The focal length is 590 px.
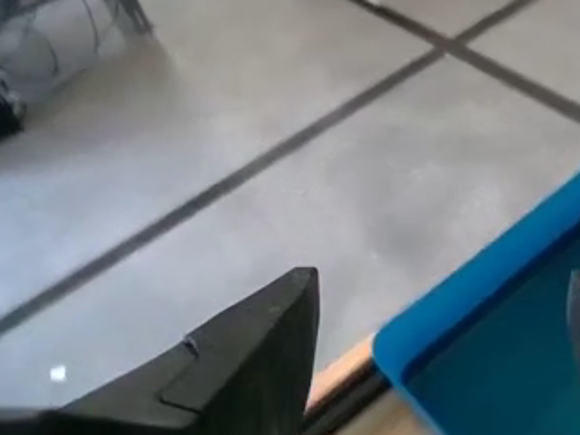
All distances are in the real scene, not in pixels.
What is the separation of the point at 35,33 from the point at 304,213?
222.0 cm

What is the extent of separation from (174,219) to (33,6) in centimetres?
180.8

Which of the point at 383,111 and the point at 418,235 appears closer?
the point at 418,235

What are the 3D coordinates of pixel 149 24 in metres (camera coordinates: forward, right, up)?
(3.047, -0.683, 0.963)

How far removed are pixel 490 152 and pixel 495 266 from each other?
4.850 ft

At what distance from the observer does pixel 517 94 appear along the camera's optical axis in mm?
1907

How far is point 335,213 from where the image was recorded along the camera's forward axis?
1.800 m

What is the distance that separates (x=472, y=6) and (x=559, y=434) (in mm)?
2349

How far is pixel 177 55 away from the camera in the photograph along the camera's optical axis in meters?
2.771

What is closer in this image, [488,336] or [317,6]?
[488,336]

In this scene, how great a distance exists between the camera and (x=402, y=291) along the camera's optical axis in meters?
1.529

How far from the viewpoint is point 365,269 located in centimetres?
161.7

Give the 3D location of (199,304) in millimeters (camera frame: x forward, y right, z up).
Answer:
(1732, -243, -242)

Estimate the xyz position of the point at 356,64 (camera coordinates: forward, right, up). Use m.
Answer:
(2.325, 0.271, 0.617)

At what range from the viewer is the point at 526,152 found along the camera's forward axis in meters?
1.718

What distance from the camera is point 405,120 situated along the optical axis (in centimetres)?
199.9

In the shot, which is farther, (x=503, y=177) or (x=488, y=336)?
(x=503, y=177)

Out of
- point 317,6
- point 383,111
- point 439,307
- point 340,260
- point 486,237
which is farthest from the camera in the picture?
point 317,6

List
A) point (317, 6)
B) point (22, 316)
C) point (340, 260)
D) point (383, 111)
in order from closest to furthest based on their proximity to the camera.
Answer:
point (340, 260) → point (22, 316) → point (383, 111) → point (317, 6)

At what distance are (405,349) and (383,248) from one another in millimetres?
1274

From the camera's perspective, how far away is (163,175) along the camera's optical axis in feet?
7.186

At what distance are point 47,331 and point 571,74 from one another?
185.8 centimetres

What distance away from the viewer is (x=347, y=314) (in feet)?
5.036
